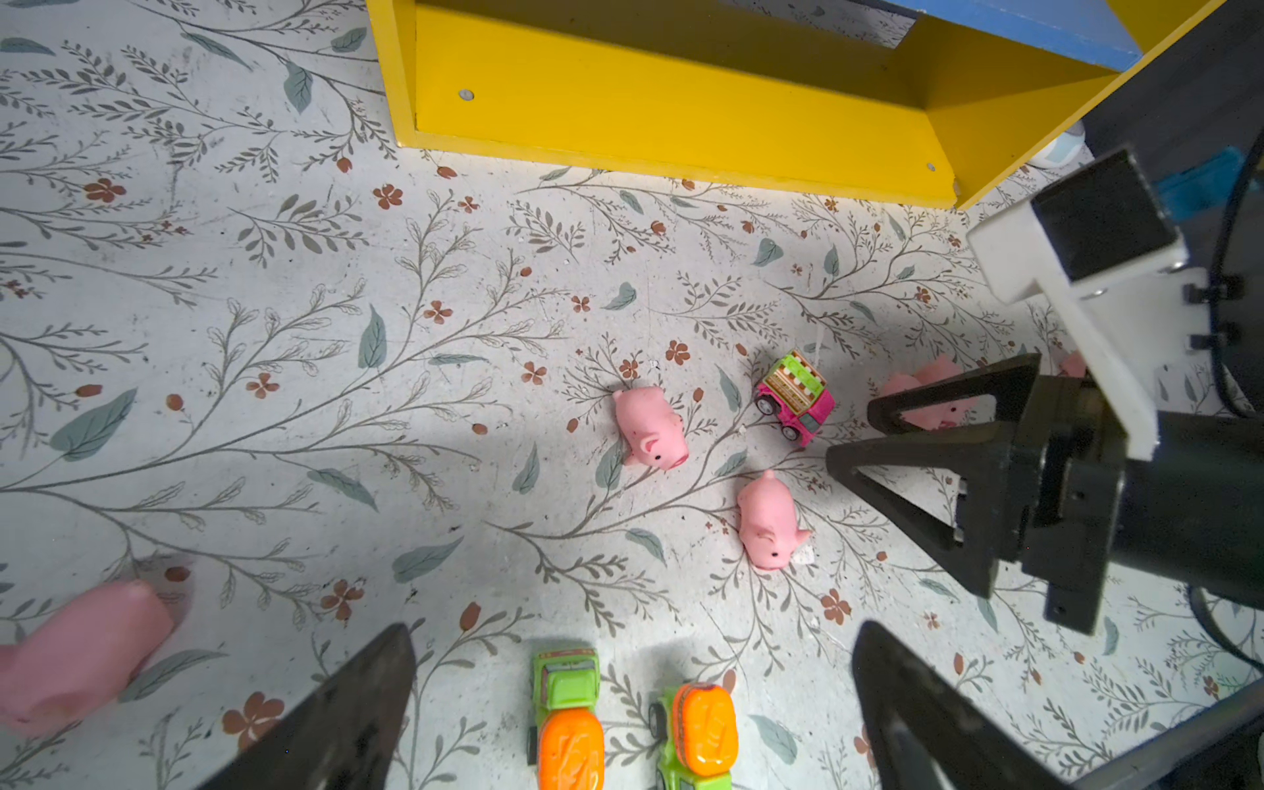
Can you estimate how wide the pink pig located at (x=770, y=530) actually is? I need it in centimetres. 3.3 cm
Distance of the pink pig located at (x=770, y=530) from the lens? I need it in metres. 0.233 m
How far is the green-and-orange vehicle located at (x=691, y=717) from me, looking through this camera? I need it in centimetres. 18.5 cm
